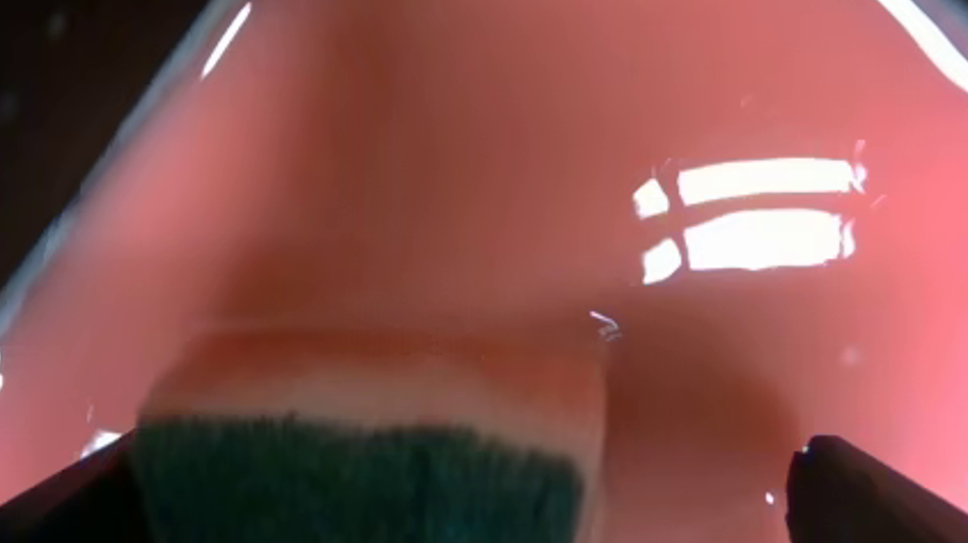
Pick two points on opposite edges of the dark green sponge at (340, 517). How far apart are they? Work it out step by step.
Actual span ≈ 4.8 cm
Opposite edges: (152, 517), (579, 517)
Span in the image = 579 − 152 = 427 px
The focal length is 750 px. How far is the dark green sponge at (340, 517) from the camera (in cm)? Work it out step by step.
Depth = focal length × actual span / span in the image = 750 × 4.8 / 427 = 8.4 cm
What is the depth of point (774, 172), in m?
0.10
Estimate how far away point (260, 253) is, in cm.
9.8
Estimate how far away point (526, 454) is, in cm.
8.0
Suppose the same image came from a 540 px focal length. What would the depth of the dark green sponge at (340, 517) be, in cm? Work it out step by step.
Depth = focal length × actual span / span in the image = 540 × 4.8 / 427 = 6.1 cm
